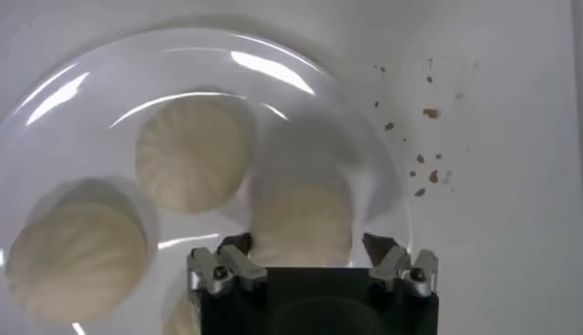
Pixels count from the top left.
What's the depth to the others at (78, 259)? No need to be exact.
0.19 meters.
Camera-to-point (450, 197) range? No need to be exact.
0.26 meters.
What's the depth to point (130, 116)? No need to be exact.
0.22 meters.
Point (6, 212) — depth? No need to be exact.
0.20 meters.
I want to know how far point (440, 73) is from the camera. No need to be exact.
0.26 meters.
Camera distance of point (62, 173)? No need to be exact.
0.21 meters.
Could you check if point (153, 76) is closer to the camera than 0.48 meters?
Yes.
